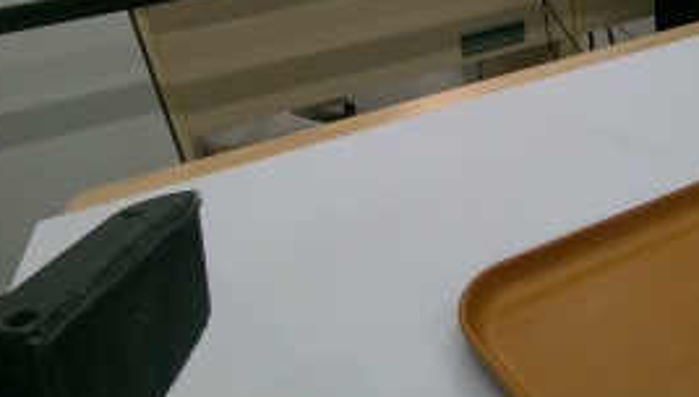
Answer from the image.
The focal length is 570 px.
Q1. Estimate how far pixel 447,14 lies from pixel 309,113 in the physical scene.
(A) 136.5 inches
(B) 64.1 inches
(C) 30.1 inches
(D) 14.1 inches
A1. C

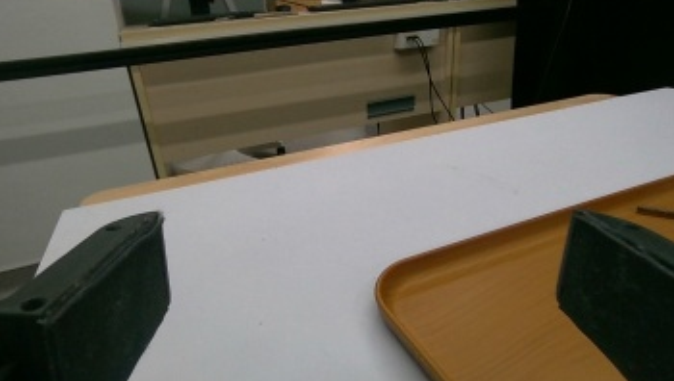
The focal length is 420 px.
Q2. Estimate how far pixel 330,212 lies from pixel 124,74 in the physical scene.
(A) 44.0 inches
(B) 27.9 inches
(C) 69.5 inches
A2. A

